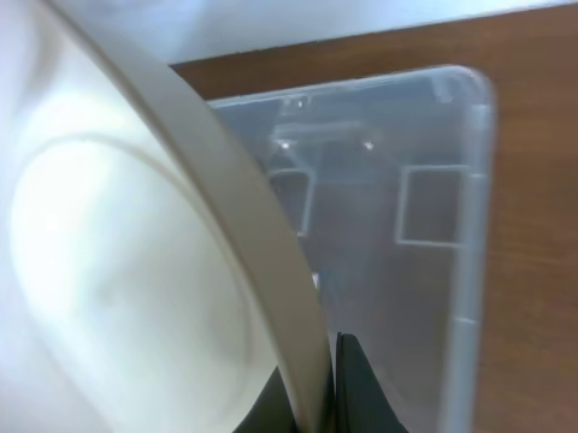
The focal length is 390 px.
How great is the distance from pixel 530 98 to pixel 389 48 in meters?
0.16

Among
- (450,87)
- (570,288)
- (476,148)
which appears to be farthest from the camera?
(450,87)

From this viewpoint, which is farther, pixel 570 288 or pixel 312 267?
pixel 312 267

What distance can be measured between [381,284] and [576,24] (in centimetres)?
29.3

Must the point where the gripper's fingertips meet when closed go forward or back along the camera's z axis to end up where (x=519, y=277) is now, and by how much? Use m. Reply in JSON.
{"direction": "forward", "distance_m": 0.209}

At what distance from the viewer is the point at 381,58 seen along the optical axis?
1.411ft

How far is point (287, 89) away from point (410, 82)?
155 mm

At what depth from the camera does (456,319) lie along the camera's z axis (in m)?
0.32

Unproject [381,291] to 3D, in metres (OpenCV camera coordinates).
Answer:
(0.086, 0.070, 0.360)

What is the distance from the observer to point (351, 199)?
401 mm

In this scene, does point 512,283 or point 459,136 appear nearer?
point 512,283

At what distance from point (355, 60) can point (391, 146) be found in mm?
125

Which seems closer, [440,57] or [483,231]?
[483,231]

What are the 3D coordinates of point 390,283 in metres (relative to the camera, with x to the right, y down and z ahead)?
(0.095, 0.062, 0.357)

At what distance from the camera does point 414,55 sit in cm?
40.9

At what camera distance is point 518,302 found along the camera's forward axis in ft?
0.98

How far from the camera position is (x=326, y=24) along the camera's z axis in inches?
18.18

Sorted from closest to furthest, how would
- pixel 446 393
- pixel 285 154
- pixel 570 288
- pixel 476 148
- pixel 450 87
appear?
1. pixel 570 288
2. pixel 446 393
3. pixel 476 148
4. pixel 450 87
5. pixel 285 154

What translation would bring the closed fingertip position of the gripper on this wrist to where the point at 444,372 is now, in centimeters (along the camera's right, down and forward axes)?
(12.3, 9.5, 22.0)

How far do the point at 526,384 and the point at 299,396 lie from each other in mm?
298

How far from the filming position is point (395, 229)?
1.207 ft

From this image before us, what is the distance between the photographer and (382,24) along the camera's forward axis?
0.43 m

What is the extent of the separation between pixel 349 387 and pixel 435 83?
387 mm

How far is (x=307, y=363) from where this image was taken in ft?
0.24

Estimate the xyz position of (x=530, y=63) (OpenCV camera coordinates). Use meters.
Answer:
(0.222, -0.141, 0.343)

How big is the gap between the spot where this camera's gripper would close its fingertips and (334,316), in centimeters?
29.2

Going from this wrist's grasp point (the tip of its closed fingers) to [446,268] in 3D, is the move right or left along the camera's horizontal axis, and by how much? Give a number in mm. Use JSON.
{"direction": "right", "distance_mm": 132}
